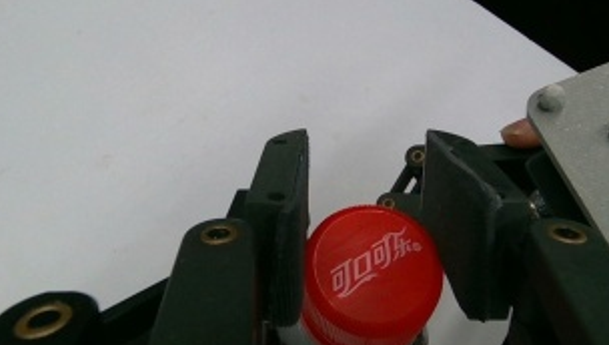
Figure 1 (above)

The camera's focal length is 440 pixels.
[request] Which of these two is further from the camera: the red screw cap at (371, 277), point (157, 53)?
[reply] point (157, 53)
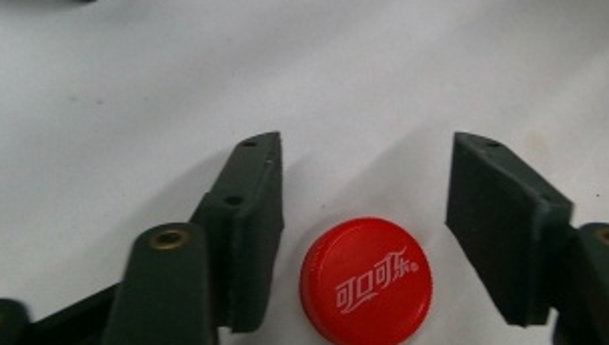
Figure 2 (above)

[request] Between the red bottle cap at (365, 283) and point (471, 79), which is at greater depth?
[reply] point (471, 79)
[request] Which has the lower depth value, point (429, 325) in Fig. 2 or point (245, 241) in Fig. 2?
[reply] point (245, 241) in Fig. 2
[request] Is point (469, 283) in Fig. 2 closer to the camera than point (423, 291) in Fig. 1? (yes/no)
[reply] no
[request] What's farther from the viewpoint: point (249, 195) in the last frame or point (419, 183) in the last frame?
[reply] point (419, 183) in the last frame
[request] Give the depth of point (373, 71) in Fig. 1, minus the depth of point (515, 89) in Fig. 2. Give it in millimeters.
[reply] 246 millimeters
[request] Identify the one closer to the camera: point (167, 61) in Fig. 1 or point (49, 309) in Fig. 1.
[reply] point (49, 309) in Fig. 1
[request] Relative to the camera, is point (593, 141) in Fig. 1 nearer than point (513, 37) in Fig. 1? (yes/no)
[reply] yes
